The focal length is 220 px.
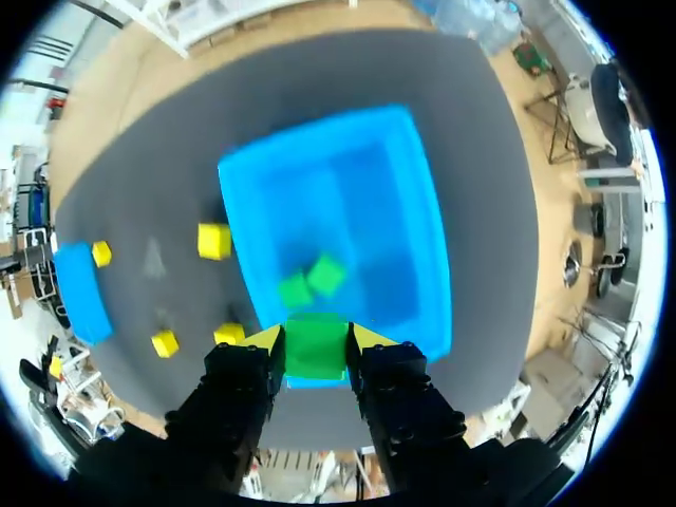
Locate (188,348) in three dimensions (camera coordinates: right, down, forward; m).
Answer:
(-0.223, 0.165, 0.288)

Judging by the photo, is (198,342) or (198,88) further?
(198,342)

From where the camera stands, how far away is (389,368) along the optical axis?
73 mm

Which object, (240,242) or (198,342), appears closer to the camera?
(240,242)

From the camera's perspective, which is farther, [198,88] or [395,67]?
[198,88]

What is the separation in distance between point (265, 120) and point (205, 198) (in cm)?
12.1

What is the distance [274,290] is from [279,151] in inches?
5.31

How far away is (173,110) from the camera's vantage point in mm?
232

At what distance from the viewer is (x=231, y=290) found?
0.264m

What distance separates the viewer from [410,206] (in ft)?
0.677

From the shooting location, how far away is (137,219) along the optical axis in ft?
0.869

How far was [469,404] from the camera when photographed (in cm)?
25.8

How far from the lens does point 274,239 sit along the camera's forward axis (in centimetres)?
24.4

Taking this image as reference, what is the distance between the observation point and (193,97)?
0.227 m

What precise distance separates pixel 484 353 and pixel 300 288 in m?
0.292

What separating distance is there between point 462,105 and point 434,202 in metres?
0.174

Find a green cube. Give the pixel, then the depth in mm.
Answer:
(316,350), 102 mm

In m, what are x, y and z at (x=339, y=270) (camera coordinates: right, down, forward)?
(0.014, 0.022, 0.210)
